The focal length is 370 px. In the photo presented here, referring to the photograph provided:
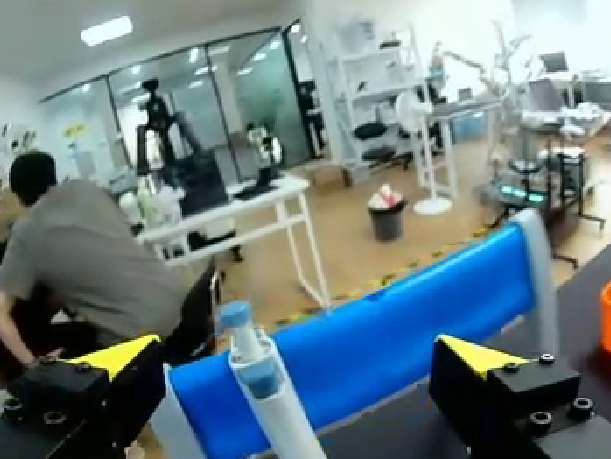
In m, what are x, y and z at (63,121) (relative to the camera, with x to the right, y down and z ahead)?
(-3.757, -1.622, 4.716)

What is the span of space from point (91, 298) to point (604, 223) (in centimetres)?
281.0

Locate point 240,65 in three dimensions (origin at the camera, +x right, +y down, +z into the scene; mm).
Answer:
(-1016, -2577, 5403)

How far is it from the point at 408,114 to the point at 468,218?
3.072ft

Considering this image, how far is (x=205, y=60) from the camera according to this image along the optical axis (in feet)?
16.971

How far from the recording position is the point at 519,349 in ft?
1.484

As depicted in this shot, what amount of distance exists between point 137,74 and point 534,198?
5409mm

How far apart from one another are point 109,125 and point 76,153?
0.887 meters

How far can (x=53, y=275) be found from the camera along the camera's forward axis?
96.4cm

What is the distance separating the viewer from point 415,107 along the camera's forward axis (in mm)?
2735

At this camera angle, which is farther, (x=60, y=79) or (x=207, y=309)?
(x=60, y=79)

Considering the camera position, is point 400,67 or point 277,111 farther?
point 277,111

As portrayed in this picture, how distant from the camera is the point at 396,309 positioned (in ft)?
0.718

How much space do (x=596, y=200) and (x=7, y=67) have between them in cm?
627.1

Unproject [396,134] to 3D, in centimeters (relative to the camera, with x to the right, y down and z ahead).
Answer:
(112.5, -115.9, 436.7)

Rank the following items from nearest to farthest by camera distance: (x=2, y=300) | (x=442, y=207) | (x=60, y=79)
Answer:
(x=2, y=300)
(x=442, y=207)
(x=60, y=79)

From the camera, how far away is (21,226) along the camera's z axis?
3.065ft

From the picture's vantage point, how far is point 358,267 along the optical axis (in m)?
2.426

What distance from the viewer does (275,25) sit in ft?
17.473

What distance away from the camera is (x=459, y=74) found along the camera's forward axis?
4342 mm

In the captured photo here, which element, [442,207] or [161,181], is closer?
[161,181]

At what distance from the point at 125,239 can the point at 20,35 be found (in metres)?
3.377

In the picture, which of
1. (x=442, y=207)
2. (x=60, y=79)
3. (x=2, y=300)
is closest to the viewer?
(x=2, y=300)
